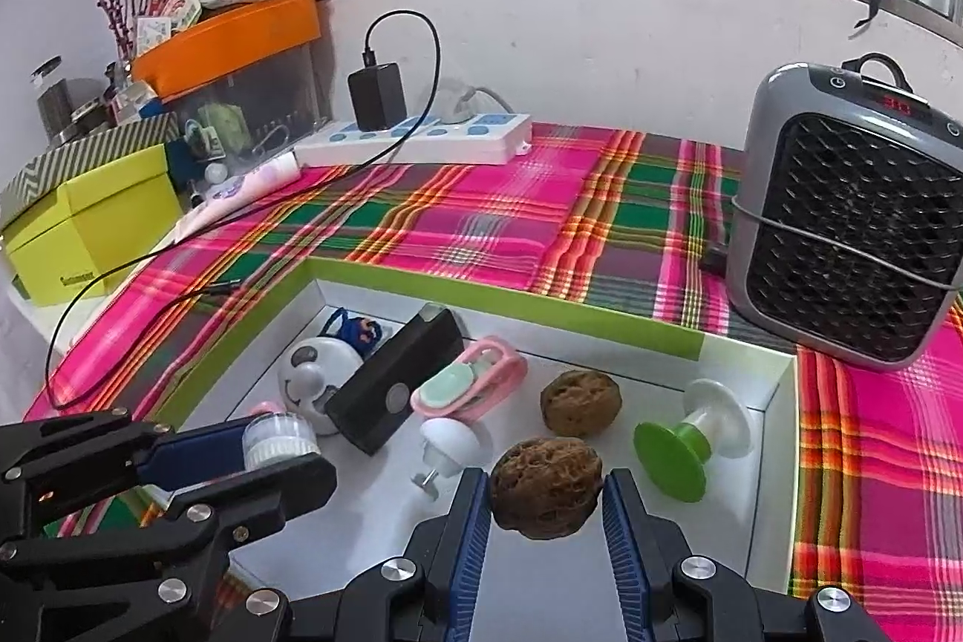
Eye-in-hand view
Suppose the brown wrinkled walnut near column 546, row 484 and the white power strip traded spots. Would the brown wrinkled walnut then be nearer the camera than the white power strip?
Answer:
No.
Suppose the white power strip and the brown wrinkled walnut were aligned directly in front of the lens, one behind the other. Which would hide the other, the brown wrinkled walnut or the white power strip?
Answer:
The brown wrinkled walnut.
